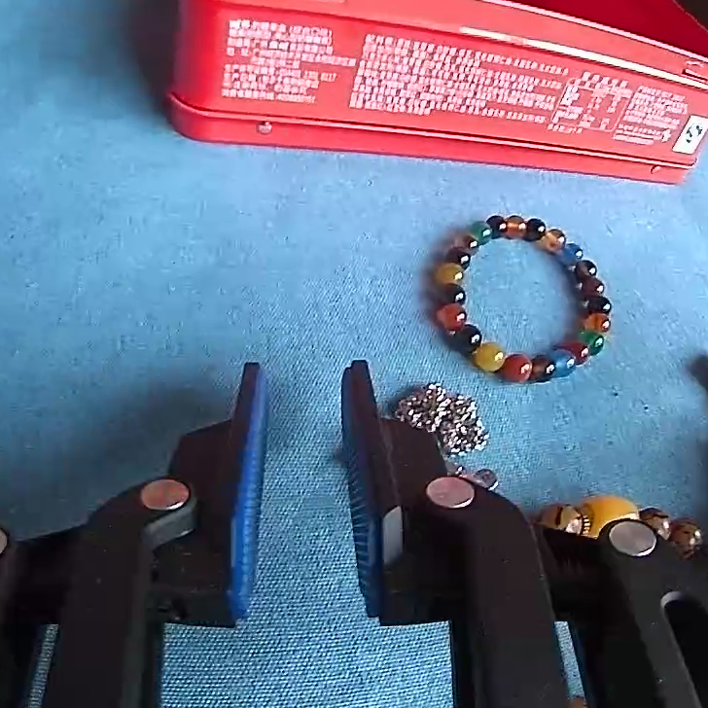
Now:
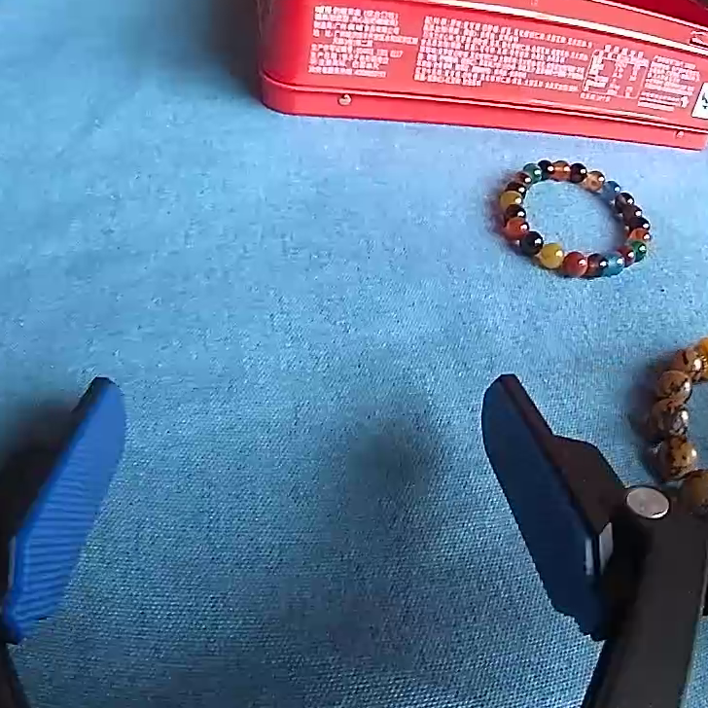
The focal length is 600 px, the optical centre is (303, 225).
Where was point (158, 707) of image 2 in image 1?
out of view
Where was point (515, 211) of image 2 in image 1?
[454, 293]
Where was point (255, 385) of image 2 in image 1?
hidden
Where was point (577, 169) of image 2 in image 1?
[534, 226]
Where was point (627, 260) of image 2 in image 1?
[579, 358]
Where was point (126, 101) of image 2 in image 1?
[15, 121]
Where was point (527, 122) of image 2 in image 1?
[482, 154]
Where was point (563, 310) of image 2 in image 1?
[494, 429]
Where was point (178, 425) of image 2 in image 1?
hidden
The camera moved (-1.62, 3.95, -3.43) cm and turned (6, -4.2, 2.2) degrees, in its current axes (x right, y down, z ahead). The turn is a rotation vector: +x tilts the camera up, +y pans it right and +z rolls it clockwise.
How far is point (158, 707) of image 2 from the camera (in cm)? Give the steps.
Same point in image 1: out of view, so can't triangulate
Depth by eye ≈ 7.6 cm
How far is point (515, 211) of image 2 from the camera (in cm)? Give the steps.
Same point in image 1: (454, 293)
Lens distortion: too large to triangulate
Depth by eye ≈ 19.4 cm
